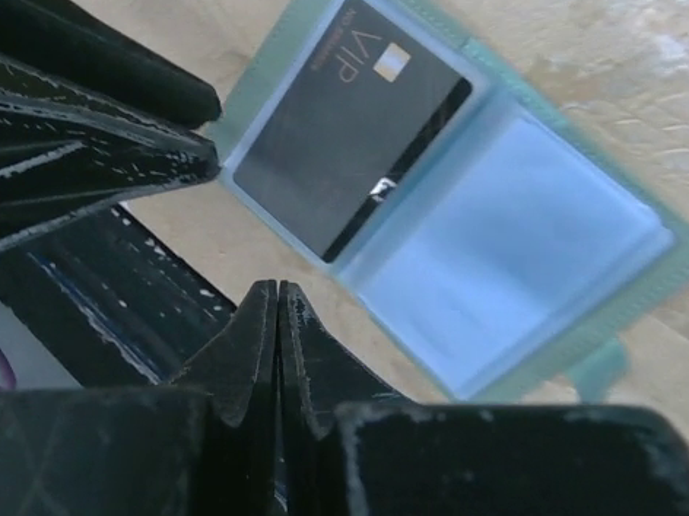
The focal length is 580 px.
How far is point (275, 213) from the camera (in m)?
0.25
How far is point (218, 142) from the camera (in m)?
0.25
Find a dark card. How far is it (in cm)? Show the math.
Position in the image: (346, 130)
Opposite edges: (272, 213), (414, 39)
Span in the image = √((414 − 272)² + (213 − 39)²) = 225 px
Actual span ≈ 9.0 cm
Depth = focal length × actual span ÷ span in the image = 580 × 9.0 ÷ 225 = 23.2 cm
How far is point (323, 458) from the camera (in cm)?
4.4
